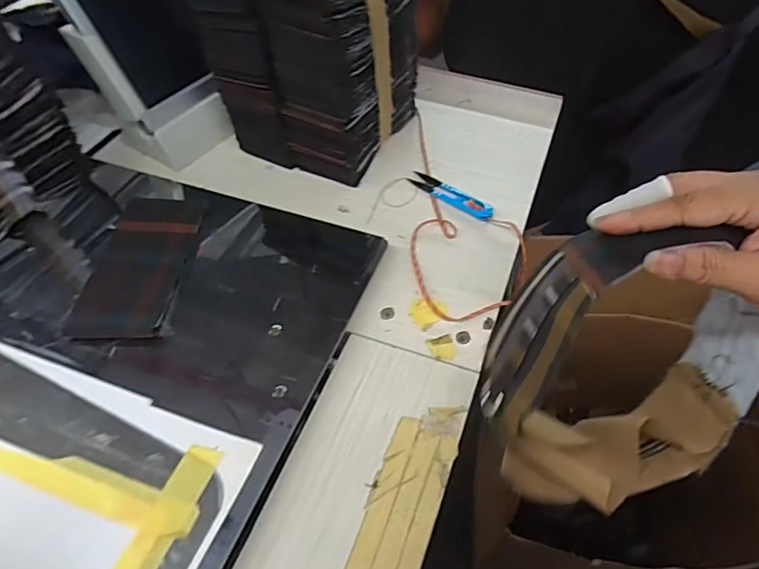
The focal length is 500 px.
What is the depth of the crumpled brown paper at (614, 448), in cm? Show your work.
Endpoints: (508, 482), (736, 409)
True span ≈ 16.8 cm
Span in pixels = √((736 - 508)² + (482 - 409)²) = 239 px
Depth = focal length × true span / span in pixels = 500 × 16.8 / 239 = 35.1 cm
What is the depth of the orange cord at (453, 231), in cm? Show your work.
Endpoints: (418, 113), (463, 322)
True span ≈ 22.3 cm
Span in pixels = √((463 - 418)² + (322 - 113)²) = 214 px
Depth = focal length × true span / span in pixels = 500 × 22.3 / 214 = 52.1 cm
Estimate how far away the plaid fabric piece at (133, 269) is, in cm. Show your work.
Endpoints: (171, 199), (107, 339)
True span ≈ 13.2 cm
Span in pixels = √((171 - 107)² + (339 - 199)²) = 154 px
Depth = focal length × true span / span in pixels = 500 × 13.2 / 154 = 42.9 cm
